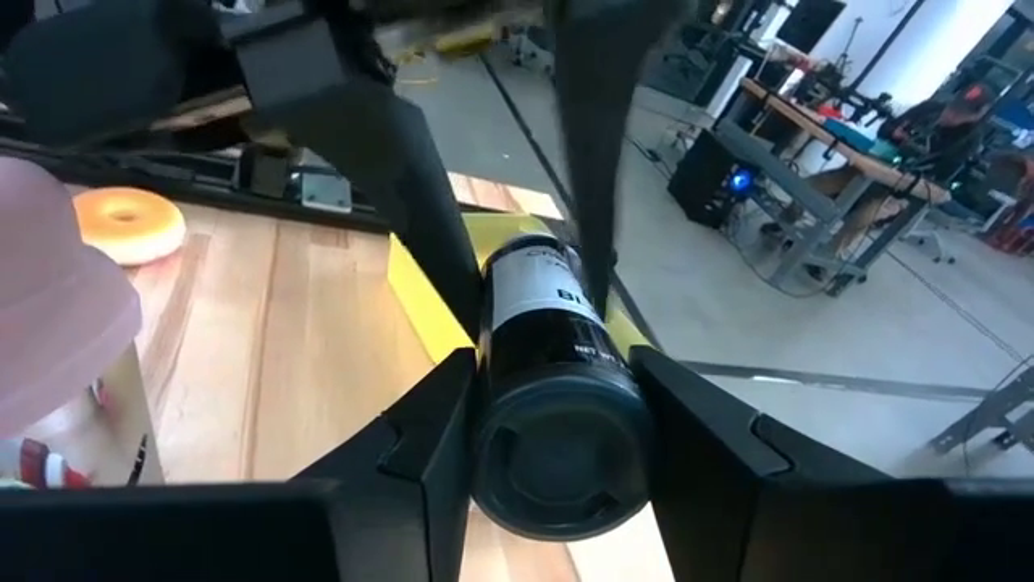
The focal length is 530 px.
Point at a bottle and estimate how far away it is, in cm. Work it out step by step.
Location: (561, 442)
Opposite edges: (481, 383), (639, 393)
Span in pixels = √((639 - 481)² + (393 - 383)²) = 158 px
Physical span ≈ 2.6 cm
Depth = focal length × physical span / span in pixels = 530 × 2.6 / 158 = 8.7 cm
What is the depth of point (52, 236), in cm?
12.3
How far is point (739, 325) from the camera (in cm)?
262.8
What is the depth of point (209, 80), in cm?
12.0
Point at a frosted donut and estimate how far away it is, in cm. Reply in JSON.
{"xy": [131, 220], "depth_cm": 42.5}
